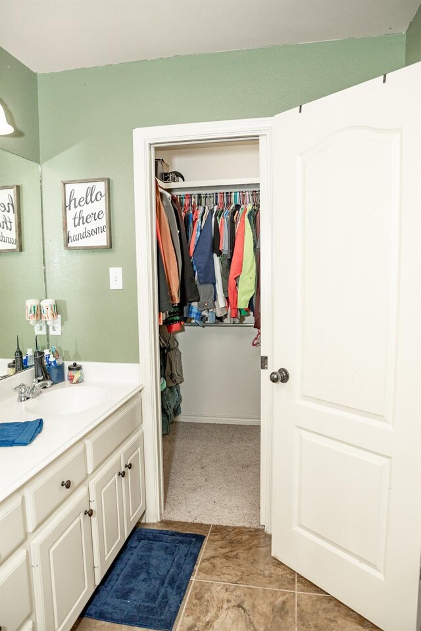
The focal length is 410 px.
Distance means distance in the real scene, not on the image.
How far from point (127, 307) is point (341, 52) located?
5.29 feet

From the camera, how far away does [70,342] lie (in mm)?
2303

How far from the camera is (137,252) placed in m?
2.14

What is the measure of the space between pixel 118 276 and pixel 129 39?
43.8 inches

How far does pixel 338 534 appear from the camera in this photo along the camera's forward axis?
5.61 ft

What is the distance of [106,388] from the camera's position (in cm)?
213

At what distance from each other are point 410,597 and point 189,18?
244 cm

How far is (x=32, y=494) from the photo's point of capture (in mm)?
1286

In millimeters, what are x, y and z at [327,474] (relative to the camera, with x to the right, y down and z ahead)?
(496, 671, 1726)

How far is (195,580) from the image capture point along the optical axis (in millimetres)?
1854

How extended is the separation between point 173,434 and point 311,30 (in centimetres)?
298

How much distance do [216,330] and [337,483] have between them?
2097 millimetres

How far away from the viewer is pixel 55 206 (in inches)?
88.0

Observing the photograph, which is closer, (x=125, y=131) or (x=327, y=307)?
(x=327, y=307)

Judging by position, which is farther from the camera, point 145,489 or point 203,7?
point 145,489

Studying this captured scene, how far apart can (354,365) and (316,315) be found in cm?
25

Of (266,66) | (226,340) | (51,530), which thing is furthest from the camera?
(226,340)

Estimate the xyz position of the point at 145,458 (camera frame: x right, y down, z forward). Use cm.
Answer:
(-36, 79, 227)

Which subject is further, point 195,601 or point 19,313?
point 19,313

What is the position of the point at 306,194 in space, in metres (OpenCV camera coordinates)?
(0.40, -0.51, 1.70)

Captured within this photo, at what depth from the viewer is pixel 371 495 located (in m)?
1.59

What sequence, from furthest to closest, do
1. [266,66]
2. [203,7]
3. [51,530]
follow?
[266,66] > [203,7] > [51,530]

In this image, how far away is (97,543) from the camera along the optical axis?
1.69 meters
